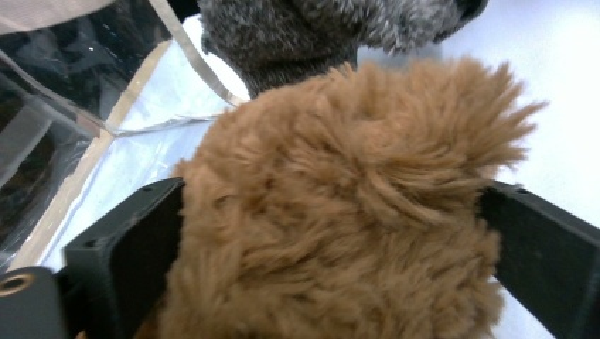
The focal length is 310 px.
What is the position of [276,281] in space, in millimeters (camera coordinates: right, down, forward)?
(-5, 26, 71)

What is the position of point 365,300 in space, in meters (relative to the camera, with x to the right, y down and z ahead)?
(0.015, 0.030, 0.069)

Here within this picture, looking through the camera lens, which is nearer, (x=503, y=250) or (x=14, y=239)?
(x=503, y=250)

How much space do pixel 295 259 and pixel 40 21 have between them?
31.5 cm

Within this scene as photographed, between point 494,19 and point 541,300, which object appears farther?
point 494,19

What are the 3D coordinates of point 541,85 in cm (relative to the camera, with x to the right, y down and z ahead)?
(16.1, -5.7, 20.4)

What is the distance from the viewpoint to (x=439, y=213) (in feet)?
0.248

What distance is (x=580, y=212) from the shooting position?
0.157 meters

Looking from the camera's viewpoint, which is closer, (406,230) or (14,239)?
(406,230)

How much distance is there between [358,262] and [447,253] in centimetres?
2.3

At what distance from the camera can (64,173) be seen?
0.355 m

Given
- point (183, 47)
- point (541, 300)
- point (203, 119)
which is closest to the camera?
point (541, 300)

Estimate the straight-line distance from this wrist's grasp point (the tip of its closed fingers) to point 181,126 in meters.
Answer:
0.276

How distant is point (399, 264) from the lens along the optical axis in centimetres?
7.3

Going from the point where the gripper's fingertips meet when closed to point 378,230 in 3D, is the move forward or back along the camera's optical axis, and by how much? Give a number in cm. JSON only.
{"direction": "back", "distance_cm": 3.9}

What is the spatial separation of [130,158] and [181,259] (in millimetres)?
323

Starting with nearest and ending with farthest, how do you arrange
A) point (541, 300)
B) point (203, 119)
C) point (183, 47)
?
point (541, 300) < point (183, 47) < point (203, 119)

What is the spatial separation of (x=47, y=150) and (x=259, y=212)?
1.235 ft

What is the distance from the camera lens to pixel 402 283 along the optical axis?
0.072 m

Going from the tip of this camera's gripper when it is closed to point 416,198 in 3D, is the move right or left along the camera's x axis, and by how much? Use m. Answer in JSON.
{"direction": "right", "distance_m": 0.019}

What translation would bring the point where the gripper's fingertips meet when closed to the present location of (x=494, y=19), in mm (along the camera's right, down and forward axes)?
(150, -132, 137)

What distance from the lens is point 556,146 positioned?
0.180 metres

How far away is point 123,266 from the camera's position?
0.058 m

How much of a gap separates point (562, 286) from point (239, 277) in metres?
0.068

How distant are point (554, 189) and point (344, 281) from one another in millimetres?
163

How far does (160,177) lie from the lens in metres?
0.309

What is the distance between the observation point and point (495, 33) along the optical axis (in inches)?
9.54
